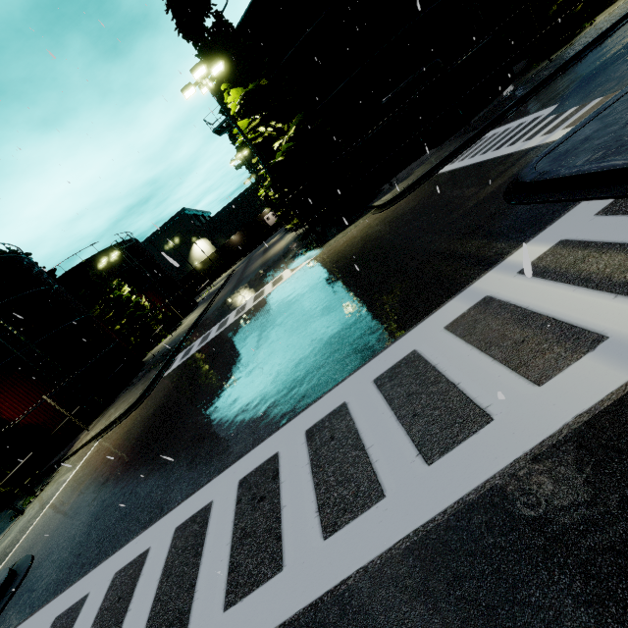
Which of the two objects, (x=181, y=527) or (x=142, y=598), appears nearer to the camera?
(x=142, y=598)

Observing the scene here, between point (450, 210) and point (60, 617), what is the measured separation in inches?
483

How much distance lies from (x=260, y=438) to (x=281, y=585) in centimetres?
272

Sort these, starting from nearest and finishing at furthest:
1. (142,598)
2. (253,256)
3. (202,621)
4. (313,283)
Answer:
(202,621)
(142,598)
(313,283)
(253,256)

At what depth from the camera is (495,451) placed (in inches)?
118

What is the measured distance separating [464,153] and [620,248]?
11.7 metres

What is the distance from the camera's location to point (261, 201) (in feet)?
228

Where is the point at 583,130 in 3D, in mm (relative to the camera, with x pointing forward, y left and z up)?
(6812, -5844, 3970)

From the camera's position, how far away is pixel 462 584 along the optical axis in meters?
2.38

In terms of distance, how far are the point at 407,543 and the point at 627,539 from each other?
157 centimetres

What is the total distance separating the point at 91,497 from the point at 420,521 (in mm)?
10552

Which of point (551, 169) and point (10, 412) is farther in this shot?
point (10, 412)

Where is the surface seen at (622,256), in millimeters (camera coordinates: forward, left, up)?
(3840, -3774, 702)

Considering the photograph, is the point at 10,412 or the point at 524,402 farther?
the point at 10,412

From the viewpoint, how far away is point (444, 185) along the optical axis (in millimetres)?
11570

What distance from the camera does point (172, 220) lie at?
67.1 metres

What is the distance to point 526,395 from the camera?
323cm

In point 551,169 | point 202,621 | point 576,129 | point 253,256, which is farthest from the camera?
point 253,256

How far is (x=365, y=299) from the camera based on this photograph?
7891 millimetres

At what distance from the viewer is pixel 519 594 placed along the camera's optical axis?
2.15 m

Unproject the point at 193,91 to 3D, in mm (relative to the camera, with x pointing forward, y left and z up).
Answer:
(15695, 6008, 11109)

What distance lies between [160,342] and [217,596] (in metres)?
35.5

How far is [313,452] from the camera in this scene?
4.63m
